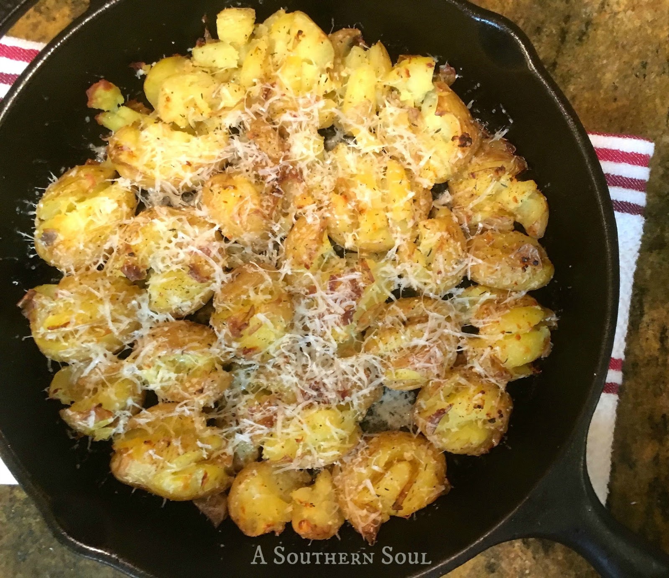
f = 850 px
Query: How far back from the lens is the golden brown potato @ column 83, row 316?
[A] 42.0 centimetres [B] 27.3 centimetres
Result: [A] 42.0 centimetres
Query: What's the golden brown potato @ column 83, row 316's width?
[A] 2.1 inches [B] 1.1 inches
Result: [A] 2.1 inches
